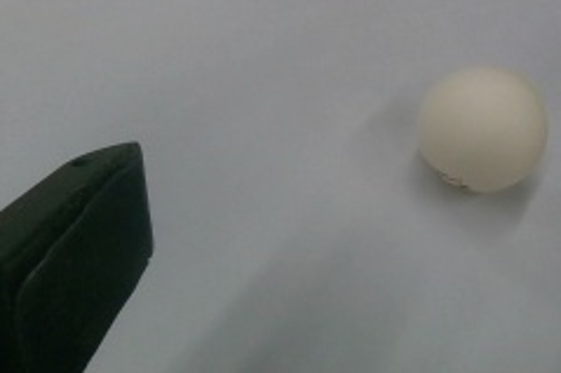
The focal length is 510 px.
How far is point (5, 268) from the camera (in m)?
0.053
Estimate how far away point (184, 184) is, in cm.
16.0
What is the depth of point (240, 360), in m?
0.128
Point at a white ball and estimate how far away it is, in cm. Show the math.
Pixel: (482, 130)
Endpoints: (418, 130), (548, 130)
Size in pixels = 548 - 418 = 130 px
Real size ≈ 3.9 cm
Distance from the camera = focal length × real size / size in pixels = 510 × 3.9 / 130 = 15.3 cm
